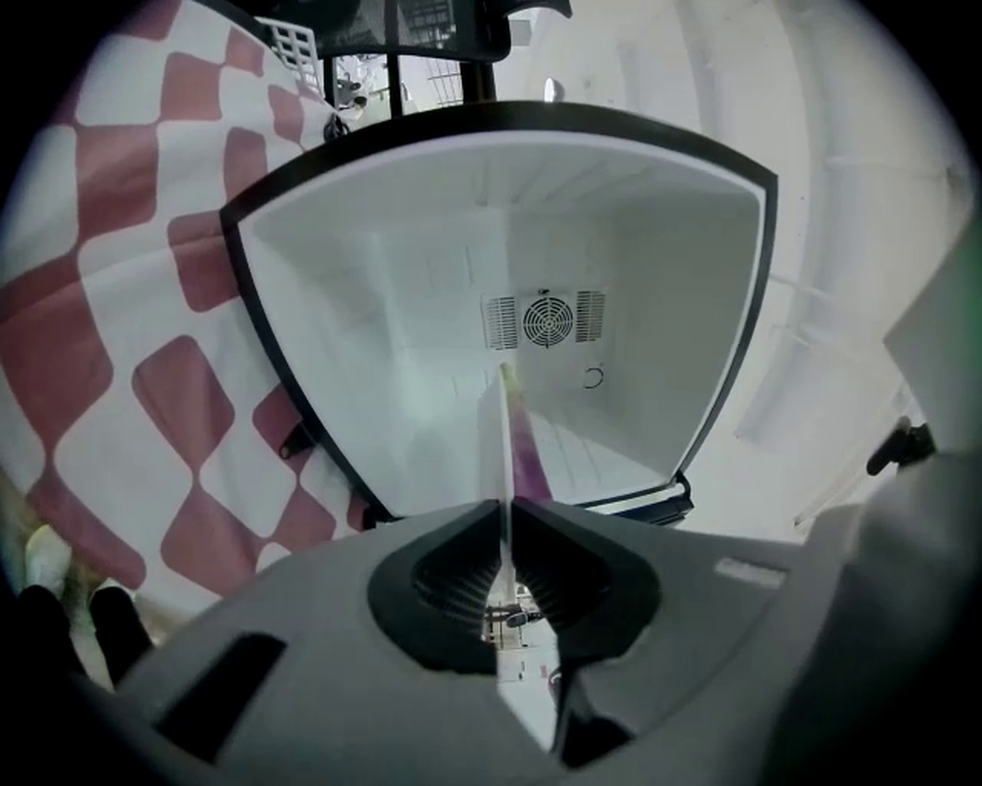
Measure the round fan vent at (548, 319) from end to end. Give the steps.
True span ≈ 8.3 cm
Opposite edges: (537, 342), (559, 298)
Apparent span = sqrt((559 - 537)^2 + (342 - 298)^2) = 49 px
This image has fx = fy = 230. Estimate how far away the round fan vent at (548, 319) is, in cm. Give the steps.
Distance from the camera = focal length * true span / apparent span = 230 * 8.3 / 49 = 39.0 cm
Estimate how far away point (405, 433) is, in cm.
38.4
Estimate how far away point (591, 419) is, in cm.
43.0
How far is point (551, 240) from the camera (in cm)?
30.4
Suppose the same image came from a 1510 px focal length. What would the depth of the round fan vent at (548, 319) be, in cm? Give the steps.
Distance from the camera = focal length * true span / apparent span = 1510 * 8.3 / 49 = 255.8 cm
